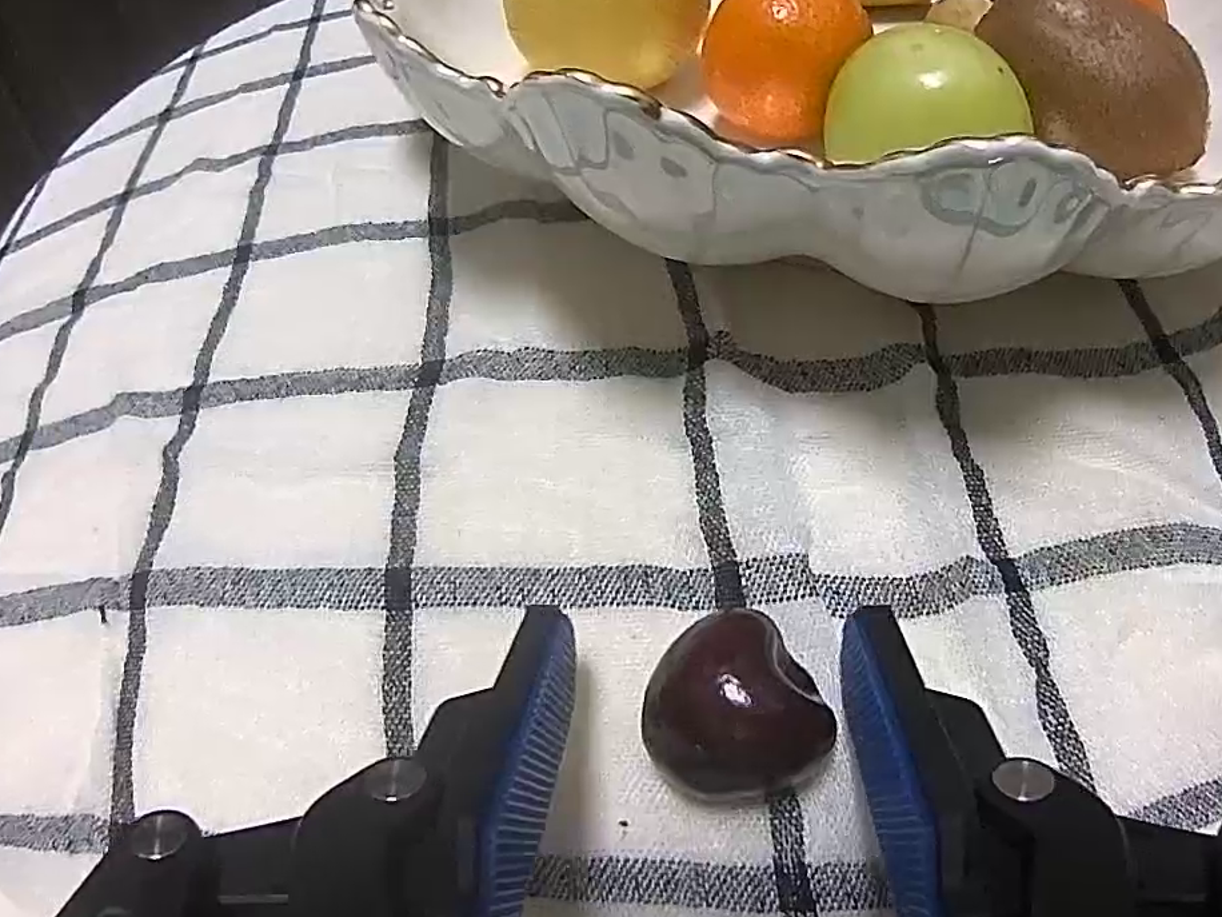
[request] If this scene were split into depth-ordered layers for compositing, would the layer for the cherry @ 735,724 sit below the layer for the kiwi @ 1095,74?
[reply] no
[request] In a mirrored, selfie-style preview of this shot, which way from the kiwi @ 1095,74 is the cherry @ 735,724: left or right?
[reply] right
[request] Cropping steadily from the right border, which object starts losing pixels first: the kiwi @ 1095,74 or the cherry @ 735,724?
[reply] the kiwi
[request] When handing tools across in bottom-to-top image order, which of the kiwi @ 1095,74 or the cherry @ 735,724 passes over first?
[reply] the cherry
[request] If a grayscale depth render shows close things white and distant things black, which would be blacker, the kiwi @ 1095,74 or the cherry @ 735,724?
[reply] the kiwi
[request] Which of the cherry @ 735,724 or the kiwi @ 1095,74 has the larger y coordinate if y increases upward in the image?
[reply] the kiwi
